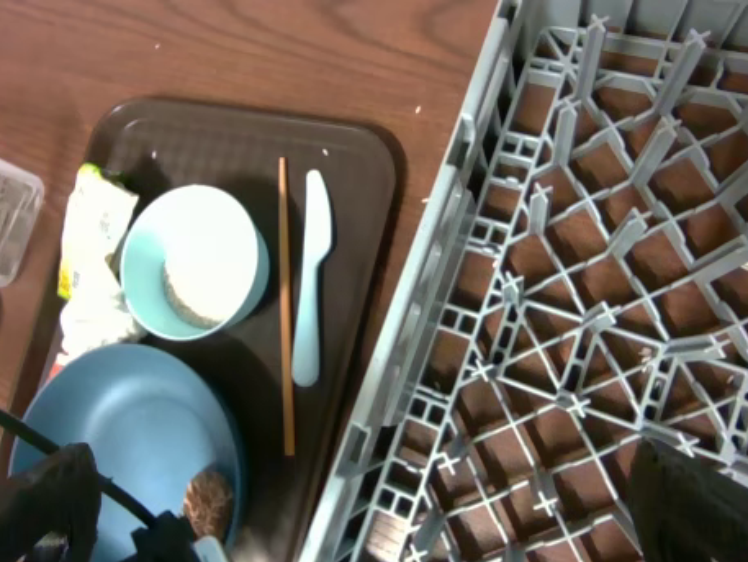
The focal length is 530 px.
Along the tool axis, the big round dark blue plate at 128,402 sits beyond the tool tip by 11.2 in.
Relative to my fingers, the big round dark blue plate at 128,402 is on my left.
